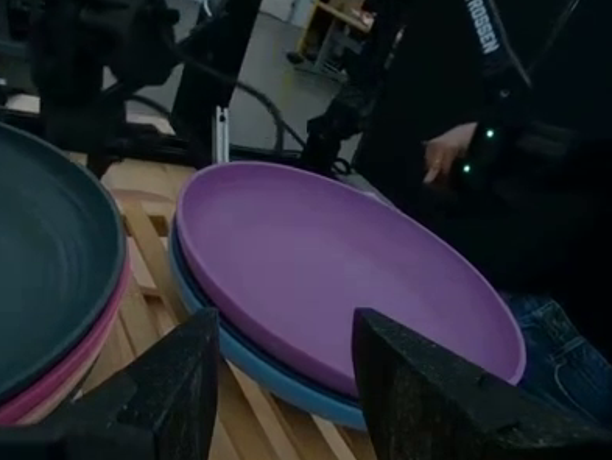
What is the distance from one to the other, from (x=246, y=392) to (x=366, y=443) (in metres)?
0.060

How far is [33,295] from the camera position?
0.177 m

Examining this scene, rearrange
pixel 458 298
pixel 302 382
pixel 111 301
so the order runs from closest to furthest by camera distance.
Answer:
1. pixel 111 301
2. pixel 302 382
3. pixel 458 298

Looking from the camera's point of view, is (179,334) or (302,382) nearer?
(179,334)

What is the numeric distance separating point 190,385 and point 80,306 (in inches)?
4.57

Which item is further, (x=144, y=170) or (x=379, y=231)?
(x=144, y=170)

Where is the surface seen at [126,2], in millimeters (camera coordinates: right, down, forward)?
(-142, -180, 390)

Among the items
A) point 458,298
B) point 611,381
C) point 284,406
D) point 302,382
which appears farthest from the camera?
point 611,381

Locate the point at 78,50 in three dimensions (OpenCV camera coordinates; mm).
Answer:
(-186, -147, 398)

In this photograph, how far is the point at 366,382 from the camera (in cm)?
9.7

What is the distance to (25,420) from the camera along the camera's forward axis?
0.127 meters

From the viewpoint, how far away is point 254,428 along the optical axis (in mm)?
216

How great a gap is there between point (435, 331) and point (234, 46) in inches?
24.07

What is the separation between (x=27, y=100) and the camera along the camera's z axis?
76.8 cm

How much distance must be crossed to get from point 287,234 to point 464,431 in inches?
9.76

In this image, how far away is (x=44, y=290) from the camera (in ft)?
0.583

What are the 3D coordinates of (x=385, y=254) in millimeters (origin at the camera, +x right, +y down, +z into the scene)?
(48, 16, 322)

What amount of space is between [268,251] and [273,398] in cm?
8.6

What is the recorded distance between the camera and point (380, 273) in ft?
1.022

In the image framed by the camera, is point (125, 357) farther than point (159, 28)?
No

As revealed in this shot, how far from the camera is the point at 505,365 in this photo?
244mm

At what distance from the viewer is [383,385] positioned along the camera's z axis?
8.9 centimetres

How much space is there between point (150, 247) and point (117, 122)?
0.212 m
